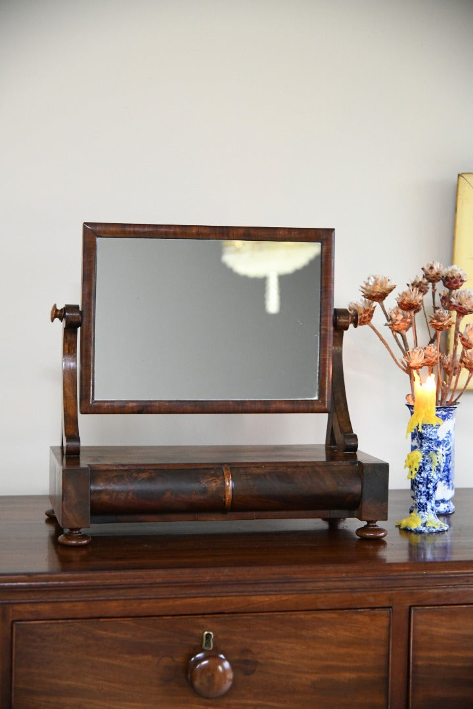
Prompt: Straight-line distance, the dressing table mirror seen at (209, 365) to the wooden mirror base seen at (217, 487) in meters? A rough figure will do.
Response: 0.2 m

Prompt: Estimate the distance between the camera and the dressing table mirror seen at (209, 365). Give it in meters. A rough figure will do.
Response: 1.9 m

Prompt: Estimate the distance that separates the mahogany mirror frame seen at (217, 236) and point (362, 181). Give it in meters. A rough figure will do.
Response: 0.5 m

Prompt: Estimate depth: the wooden mirror base seen at (217, 487). Give it in meters. A rough figure will do.
Response: 1.8 m

Prompt: Need the farther of point (362, 181) and the mahogany mirror frame from the camera.
Response: Point (362, 181)

Prompt: Point (430, 67) is how far from the camera in meters? A rough figure will do.
Response: 2.3 m

